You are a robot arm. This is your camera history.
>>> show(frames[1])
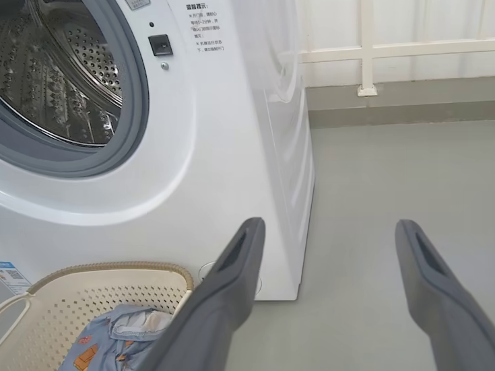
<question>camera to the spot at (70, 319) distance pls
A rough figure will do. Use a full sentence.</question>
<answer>From where the picture was taken, the spot at (70, 319) is about 25 inches away.</answer>
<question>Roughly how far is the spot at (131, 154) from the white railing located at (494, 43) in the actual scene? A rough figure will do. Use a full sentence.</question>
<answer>The segment joining the spot at (131, 154) and the white railing located at (494, 43) has a length of 43 inches.</answer>
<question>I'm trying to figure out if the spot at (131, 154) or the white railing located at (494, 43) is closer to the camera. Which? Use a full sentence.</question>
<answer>In the comparison between the spot at (131, 154) and the white railing located at (494, 43), the closer to the camera is the spot at (131, 154).</answer>
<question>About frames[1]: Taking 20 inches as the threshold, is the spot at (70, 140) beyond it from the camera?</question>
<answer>yes</answer>
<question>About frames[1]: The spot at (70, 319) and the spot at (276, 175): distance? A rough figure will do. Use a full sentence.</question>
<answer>Taking depth into account, the spot at (70, 319) and the spot at (276, 175) are 18 inches apart.</answer>
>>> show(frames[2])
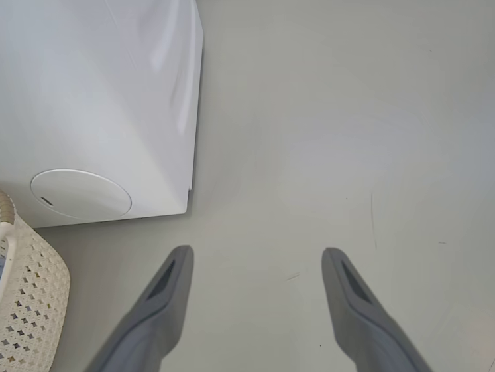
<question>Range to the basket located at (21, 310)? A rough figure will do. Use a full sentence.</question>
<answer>Relative to the camera, the basket located at (21, 310) sits at a depth of 12 inches.</answer>
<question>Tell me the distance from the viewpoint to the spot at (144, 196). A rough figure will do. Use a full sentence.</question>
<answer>Relative to the camera, the spot at (144, 196) sits at a depth of 15 inches.</answer>
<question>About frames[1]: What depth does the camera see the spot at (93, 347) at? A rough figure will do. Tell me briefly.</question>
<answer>The spot at (93, 347) sits 21 inches from the camera.</answer>
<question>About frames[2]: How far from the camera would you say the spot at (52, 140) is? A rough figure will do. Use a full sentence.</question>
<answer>The camera's distance to the spot at (52, 140) comes out to 12 inches.</answer>
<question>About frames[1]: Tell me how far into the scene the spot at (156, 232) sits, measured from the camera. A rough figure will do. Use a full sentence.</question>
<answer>From where the picture was taken, the spot at (156, 232) is about 22 inches away.</answer>
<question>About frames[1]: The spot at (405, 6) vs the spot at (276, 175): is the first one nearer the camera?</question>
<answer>no</answer>
